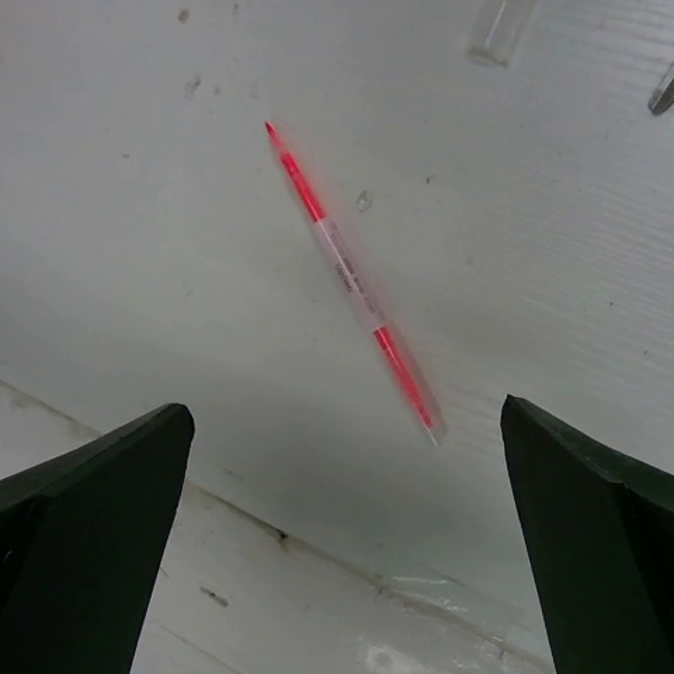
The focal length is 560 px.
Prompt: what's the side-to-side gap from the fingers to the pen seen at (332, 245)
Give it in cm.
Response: Left 0.8 cm.

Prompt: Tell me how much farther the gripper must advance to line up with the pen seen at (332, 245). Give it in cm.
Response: ~9.4 cm.

